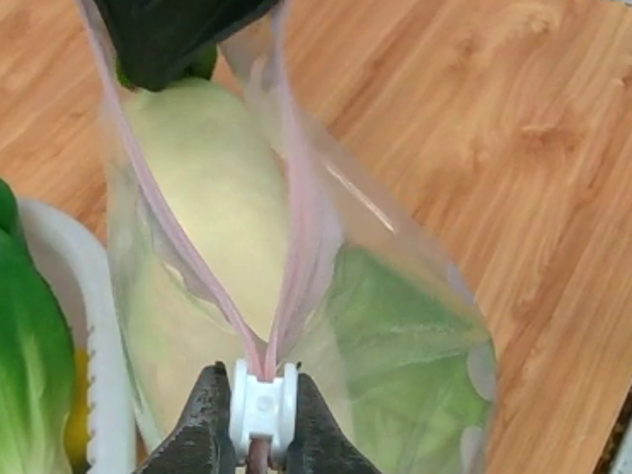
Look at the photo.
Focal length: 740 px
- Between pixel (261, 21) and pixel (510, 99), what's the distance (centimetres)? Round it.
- ~36 centimetres
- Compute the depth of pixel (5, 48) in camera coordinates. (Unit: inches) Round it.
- ~25 inches
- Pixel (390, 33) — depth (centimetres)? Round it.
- ~61 centimetres
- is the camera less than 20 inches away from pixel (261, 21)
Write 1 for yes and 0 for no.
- 1
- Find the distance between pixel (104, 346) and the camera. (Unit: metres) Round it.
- ~0.30 metres
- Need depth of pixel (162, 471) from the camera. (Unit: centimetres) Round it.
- ~9 centimetres
